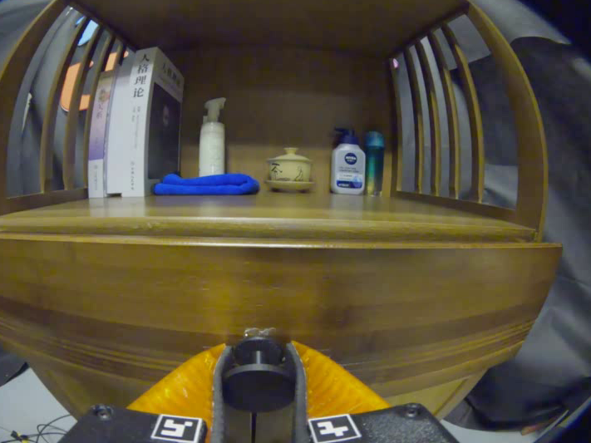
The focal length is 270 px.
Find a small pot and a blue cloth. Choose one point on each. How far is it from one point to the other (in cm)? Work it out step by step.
Small pot: at (287, 167), depth ≈ 41.1 cm
Blue cloth: at (232, 184), depth ≈ 35.9 cm
Gap across the image ≈ 9.2 cm
Depth gap = 41.1 - 35.9 = 5.2 cm
Total distance = √(gap across the image² + depth gap²) = √(9.2² + 5.2²) = 10.6 cm
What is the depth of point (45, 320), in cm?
15.5
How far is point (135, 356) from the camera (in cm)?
15.8
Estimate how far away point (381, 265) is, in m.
0.14
